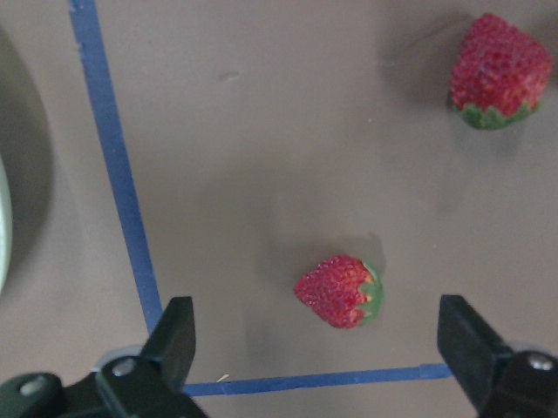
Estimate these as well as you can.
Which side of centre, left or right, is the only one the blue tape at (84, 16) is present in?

left

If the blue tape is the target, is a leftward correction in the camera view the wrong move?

no

